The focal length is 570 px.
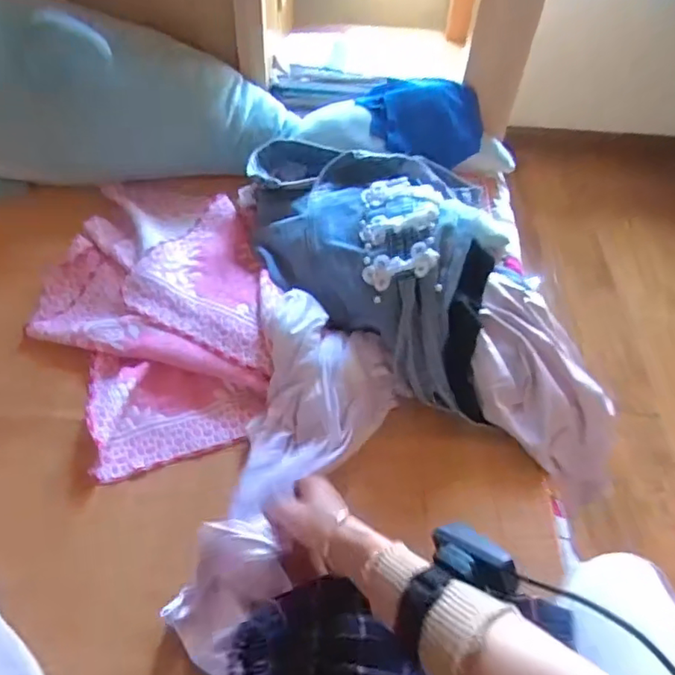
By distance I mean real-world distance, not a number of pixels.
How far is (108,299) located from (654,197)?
4.440 feet

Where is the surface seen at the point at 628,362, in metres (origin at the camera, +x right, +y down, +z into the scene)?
(0.644, 0.055, 1.264)

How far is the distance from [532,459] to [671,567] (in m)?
0.643

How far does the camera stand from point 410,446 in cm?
68.9

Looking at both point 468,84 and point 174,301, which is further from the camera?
point 468,84

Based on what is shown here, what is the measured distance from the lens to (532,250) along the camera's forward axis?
1526mm

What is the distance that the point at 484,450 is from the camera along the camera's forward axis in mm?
676

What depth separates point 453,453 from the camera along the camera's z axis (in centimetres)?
68.3

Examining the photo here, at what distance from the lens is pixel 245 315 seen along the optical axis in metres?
0.719

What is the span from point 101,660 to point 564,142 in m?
1.476

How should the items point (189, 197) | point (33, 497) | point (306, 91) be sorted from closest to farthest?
point (33, 497)
point (189, 197)
point (306, 91)

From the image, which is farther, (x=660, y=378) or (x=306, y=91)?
(x=660, y=378)

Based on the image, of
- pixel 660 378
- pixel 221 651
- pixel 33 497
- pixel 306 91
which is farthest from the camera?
pixel 660 378

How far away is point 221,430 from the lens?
675 millimetres

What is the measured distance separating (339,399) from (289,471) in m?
0.102

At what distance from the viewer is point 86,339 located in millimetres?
719

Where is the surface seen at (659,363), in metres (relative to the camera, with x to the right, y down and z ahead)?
(0.716, 0.058, 1.270)

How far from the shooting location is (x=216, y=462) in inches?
25.07

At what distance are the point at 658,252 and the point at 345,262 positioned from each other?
3.757 ft

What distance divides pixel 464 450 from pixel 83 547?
43.2 cm

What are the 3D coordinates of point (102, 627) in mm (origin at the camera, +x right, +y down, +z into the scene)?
(-225, 278, 544)

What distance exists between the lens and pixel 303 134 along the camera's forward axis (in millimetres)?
928

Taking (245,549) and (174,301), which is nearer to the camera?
(245,549)
